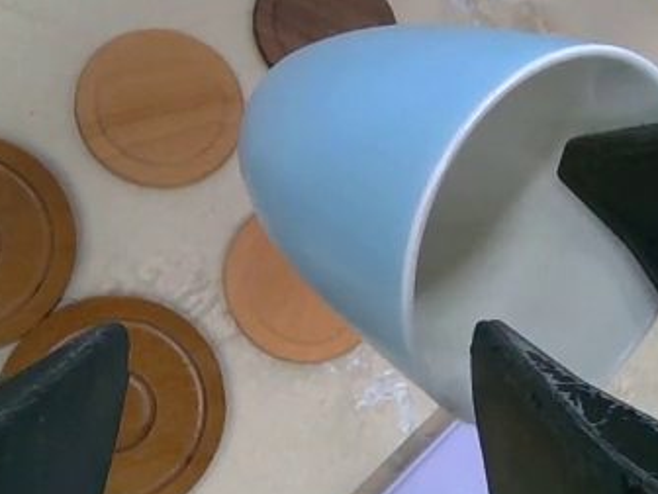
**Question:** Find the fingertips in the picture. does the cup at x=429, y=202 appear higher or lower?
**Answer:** higher

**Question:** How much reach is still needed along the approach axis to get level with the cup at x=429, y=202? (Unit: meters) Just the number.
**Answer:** 0.009

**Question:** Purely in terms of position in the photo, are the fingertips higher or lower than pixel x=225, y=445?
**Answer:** higher

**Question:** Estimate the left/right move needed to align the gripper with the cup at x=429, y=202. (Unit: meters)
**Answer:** 0.024 right

